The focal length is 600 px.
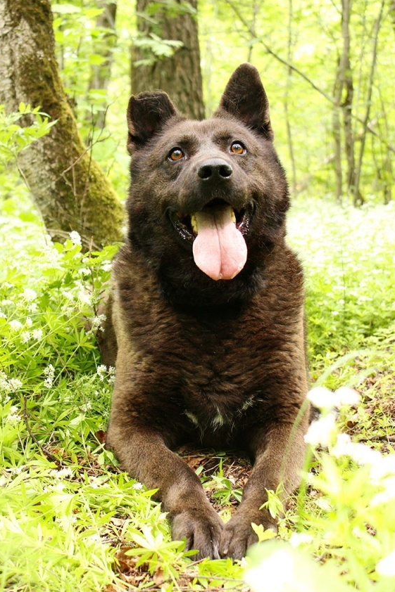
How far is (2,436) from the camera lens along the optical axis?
2.55 m

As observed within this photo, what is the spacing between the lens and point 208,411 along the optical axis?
10.1 ft

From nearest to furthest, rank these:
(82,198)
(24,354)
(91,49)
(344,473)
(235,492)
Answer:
(344,473) → (235,492) → (24,354) → (82,198) → (91,49)

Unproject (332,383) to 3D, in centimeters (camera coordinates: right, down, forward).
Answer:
(81, 52, 360)

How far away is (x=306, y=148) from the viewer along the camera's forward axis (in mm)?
21149

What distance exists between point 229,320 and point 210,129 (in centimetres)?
112

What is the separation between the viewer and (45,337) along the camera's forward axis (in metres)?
3.17

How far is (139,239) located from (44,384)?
3.14 feet

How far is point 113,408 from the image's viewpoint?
123 inches

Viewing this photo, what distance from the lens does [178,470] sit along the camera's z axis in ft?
8.69

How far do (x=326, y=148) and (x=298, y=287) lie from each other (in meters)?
18.8

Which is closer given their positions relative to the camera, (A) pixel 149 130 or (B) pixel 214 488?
(B) pixel 214 488

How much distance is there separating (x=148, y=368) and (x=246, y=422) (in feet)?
1.89

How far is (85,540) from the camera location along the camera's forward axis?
2130mm

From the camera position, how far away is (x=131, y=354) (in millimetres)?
3208

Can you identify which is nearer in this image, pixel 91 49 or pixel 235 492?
pixel 235 492

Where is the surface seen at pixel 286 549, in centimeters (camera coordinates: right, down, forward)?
(15, 44, 105)

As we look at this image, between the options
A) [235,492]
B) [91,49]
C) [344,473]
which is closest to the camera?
[344,473]

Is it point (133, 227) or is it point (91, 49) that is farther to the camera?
point (91, 49)

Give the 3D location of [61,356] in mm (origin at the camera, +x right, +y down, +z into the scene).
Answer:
(-827, 366, 3661)

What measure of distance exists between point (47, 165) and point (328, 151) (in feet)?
56.5

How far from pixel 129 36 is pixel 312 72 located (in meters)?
7.39

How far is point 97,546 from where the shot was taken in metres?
2.02
